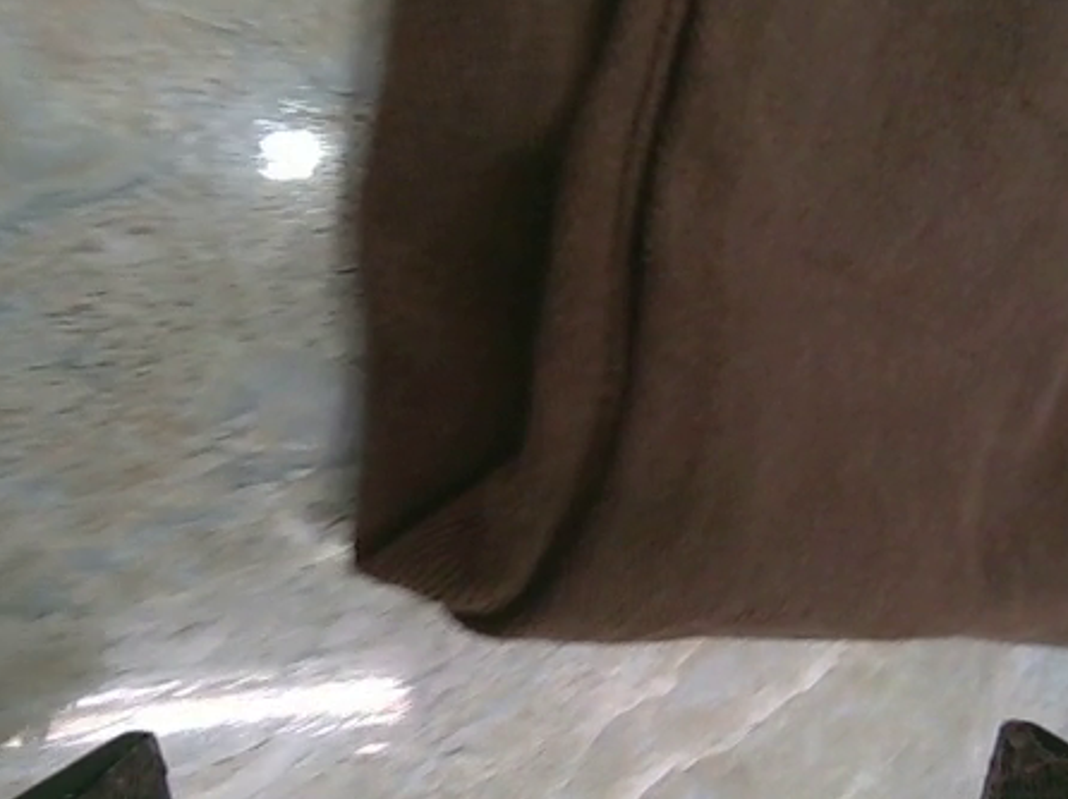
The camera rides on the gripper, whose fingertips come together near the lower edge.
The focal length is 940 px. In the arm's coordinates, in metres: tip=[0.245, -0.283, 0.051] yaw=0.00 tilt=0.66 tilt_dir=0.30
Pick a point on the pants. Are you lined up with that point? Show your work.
Pants: pixel (853, 235)
Going straight down, the gripper lands at: (387, 627)
Error right in the picture ≈ 0.076 m
Error up in the picture ≈ 0.050 m
Picture right, in the arm's axes = (cos(yaw), sin(yaw)) = (cos(0.00), sin(0.00)) = (1.000, 0.000)
Picture up, in the arm's axes = (-sin(yaw), cos(yaw)) = (0.000, 1.000)
Move = error right × picture right + error up × picture up = 0.076 × (1.000, 0.000) + 0.050 × (0.000, 1.000) = (0.076, 0.050) m
New position = tip + move = (0.245, -0.283) + (0.076, 0.050) = (0.321, -0.233) m
Length of the move = √(0.076² + 0.050²) = 0.091 m
Lined up (within 0.02 m)? 0.091 ≥ 0.02, so no
